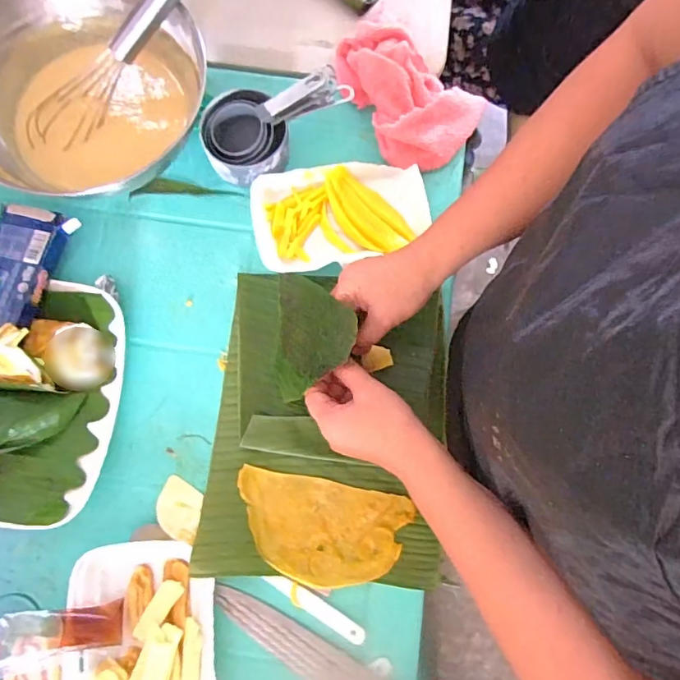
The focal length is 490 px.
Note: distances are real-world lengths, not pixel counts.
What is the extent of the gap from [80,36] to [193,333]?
348 millimetres

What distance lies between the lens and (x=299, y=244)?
0.522 m

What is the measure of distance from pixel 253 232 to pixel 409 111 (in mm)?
207

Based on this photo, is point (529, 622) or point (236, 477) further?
point (236, 477)

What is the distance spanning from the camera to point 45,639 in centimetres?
41.9

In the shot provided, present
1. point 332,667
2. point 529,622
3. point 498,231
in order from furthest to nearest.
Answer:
point 332,667 > point 498,231 > point 529,622

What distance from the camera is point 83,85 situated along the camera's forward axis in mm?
524

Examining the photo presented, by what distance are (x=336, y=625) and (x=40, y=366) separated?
0.370 m

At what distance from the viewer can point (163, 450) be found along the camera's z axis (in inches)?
19.29

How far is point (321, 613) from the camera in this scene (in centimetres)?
45.8

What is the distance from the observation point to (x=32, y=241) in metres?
0.489

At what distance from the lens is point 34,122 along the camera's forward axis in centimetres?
50.9

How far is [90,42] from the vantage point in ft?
1.776

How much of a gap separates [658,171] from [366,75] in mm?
417

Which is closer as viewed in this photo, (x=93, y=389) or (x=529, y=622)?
(x=529, y=622)

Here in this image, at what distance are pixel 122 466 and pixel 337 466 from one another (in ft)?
0.702

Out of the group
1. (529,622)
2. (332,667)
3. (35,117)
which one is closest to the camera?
(529,622)

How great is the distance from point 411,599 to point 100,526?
30.5 centimetres

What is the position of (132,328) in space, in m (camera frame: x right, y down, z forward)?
(-0.216, -0.012, 0.511)

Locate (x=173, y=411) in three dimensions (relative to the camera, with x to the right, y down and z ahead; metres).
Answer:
(-0.168, 0.073, 0.496)

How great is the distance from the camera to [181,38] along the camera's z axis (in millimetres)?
508

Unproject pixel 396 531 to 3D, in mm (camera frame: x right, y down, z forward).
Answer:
(55, 186, 477)

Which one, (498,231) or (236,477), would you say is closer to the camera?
(498,231)
